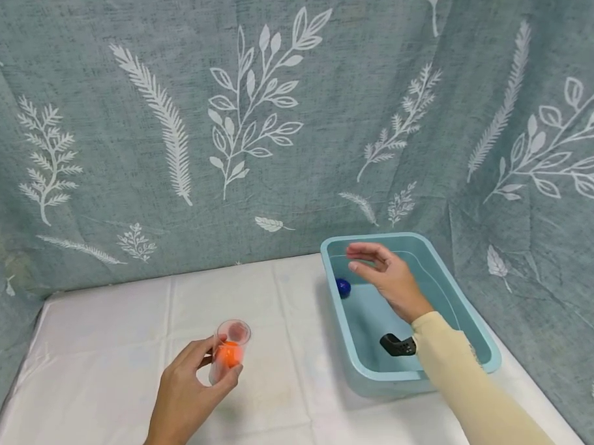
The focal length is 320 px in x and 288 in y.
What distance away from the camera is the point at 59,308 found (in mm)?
713

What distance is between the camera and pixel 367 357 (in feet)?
2.228

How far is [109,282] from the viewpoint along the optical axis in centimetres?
75.3

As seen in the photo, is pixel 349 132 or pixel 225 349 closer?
pixel 225 349

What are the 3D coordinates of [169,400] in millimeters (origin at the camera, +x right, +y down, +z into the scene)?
(-155, 242, 378)

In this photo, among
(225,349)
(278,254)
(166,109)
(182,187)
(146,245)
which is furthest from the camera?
(278,254)

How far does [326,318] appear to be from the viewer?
0.734m

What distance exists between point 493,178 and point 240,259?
0.591 metres

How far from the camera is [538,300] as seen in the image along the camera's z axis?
2.161 feet

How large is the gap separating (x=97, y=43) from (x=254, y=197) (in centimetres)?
38.8

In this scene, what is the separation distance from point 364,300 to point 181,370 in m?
0.483

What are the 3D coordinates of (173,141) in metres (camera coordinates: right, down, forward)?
(-0.205, -0.150, 0.521)

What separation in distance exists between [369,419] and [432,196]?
0.560 meters

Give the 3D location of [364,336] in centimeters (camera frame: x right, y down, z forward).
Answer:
(14.4, 27.2, 70.7)

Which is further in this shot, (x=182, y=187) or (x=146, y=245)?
(x=146, y=245)

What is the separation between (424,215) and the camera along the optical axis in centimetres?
88.1

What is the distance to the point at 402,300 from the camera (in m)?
0.503

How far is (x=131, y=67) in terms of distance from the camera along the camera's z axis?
430 mm

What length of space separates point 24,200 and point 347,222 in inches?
26.57

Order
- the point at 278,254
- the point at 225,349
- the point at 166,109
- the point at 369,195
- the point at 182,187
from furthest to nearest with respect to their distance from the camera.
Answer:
1. the point at 278,254
2. the point at 369,195
3. the point at 182,187
4. the point at 166,109
5. the point at 225,349

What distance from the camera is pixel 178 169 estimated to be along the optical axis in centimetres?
56.3

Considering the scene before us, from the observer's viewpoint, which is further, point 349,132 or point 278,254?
point 278,254

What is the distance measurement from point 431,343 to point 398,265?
13.5 centimetres
